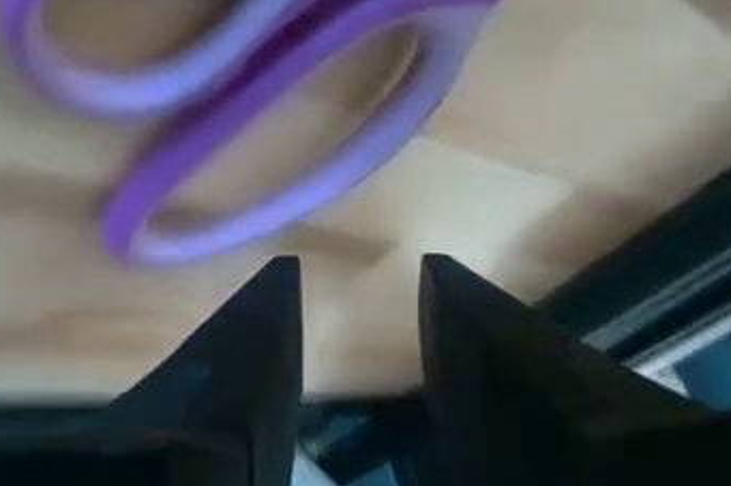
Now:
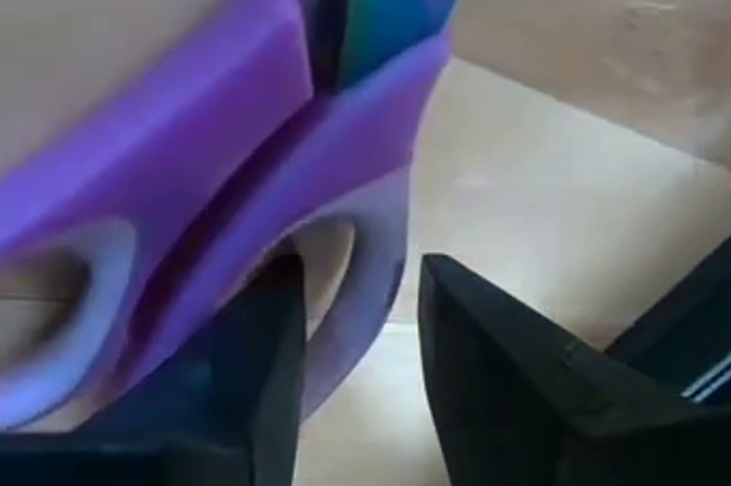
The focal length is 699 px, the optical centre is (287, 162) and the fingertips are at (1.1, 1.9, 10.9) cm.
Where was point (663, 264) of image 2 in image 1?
[708, 155]
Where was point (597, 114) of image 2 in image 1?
[686, 0]
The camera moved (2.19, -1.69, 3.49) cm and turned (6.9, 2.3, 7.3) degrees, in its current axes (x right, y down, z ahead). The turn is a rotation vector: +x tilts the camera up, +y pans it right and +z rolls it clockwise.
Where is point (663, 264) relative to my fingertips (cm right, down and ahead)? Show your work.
Same point in image 1: (708, 155)
Lens distortion: small
With the camera's turn undone = (708, 155) rotated by (-6.9, -2.3, -7.3) degrees = (672, 188)
Shift in y = 188 - 264 = -76 px
Pixels from centre = 188 - 162 = 26 px
Depth = (focal length * move down - pixels from centre * move ahead) / shift = (699 * (-1.69) - 26 * 3.49) / (-76) = (-1181.31 - 90.74) / (-76) = -1272.05 / (-76) = 16.7 cm
Right of the camera = (x - centre x) * depth / focal length = (663 - 287) * 16.7 / 699 = 9.0 cm
Down from the camera = (y - centre y) * depth / focal length = (264 - 162) * 16.7 / 699 = 2.4 cm
From the fingertips = (right, down, depth) - fingertips = (9.0, 2.4, 16.7) - (1.1, 1.9, 10.9) = (7.9, 0.5, 5.8) cm
Would the fingertips close on that exact spot? no
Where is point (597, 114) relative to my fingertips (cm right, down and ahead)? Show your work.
Same point in image 1: (686, 0)
Lens distortion: small
With the camera's turn undone = (686, 0) rotated by (-6.9, -2.3, -7.3) degrees = (623, 44)
Shift in y = 44 - 114 = -70 px
Pixels from centre = 44 - 162 = -118 px
Depth = (focal length * move down - pixels from centre * move ahead) / shift = (699 * (-1.69) - (-118) * 3.49) / (-70) = (-1181.31 - (-411.82)) / (-70) = -769.49 / (-70) = 11.0 cm
Right of the camera = (x - centre x) * depth / focal length = (597 - 287) * 11.0 / 699 = 4.9 cm
Down from the camera = (y - centre y) * depth / focal length = (114 - 162) * 11.0 / 699 = -0.8 cm
From the fingertips = (right, down, depth) - fingertips = (4.9, -0.8, 11.0) - (1.1, 1.9, 10.9) = (3.8, -2.7, 0.1) cm
Would the fingertips close on that exact spot? no
